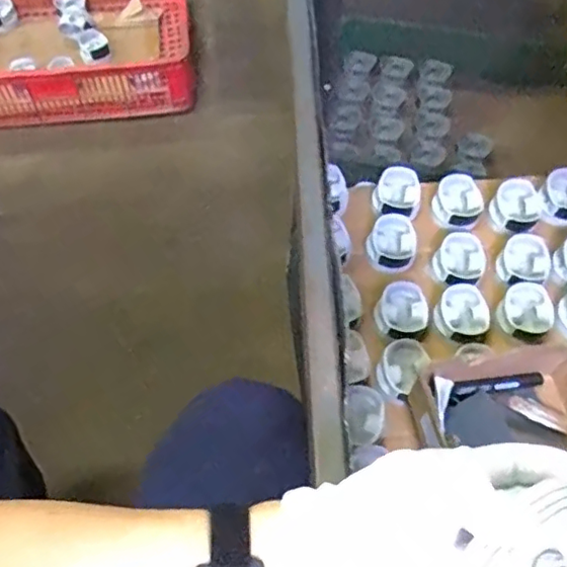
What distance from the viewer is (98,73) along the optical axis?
1267 mm

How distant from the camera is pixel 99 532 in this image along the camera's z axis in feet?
0.981

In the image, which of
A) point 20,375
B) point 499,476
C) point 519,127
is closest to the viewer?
point 499,476

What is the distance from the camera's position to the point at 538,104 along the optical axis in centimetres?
126.1

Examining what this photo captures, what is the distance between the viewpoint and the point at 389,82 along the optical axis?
4.449 feet

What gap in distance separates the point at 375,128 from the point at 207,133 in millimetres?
418

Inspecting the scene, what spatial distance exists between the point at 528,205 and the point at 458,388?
1.135 ft

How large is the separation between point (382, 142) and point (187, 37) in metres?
0.585

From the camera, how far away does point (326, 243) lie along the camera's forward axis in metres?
0.454

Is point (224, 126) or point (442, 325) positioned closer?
point (442, 325)

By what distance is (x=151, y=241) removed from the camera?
4.154 ft

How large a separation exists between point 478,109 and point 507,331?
655mm

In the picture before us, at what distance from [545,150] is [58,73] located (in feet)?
3.491

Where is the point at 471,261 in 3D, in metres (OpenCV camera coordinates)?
(0.272, -0.032, 0.874)

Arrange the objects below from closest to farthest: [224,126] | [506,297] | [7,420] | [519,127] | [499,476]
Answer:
[499,476], [7,420], [506,297], [519,127], [224,126]

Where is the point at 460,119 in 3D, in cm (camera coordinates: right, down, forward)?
(39.0, -36.1, 133.0)

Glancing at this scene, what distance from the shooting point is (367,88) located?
4.417ft

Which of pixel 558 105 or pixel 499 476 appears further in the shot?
pixel 558 105

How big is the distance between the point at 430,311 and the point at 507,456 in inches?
20.95

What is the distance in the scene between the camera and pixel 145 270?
4.117 ft

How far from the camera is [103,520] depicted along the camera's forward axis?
0.999 feet

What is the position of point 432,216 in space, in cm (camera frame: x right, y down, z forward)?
(23.0, -10.4, 92.8)

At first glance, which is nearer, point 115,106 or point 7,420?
point 7,420
